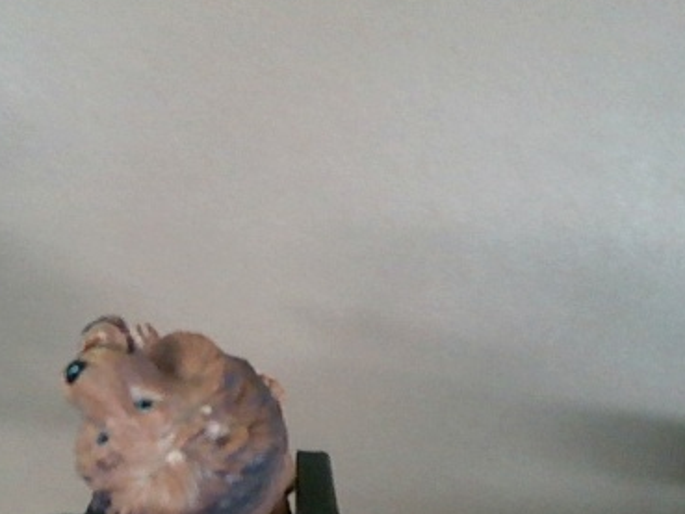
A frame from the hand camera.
Tell me how far into the scene the point at (x=520, y=164) sits, measured from the camera.
Answer: 32.6 centimetres
Tell me the distance from the camera to the point at (x=622, y=160).
Answer: 33.3 centimetres
What distance separates the lion statue near (x=182, y=446) from the camera?
Answer: 10.8 centimetres
Camera-to-point at (x=110, y=385) range?
Answer: 11.0 centimetres
What's the distance to the point at (x=58, y=262) from the camera position?
Answer: 29.9 centimetres
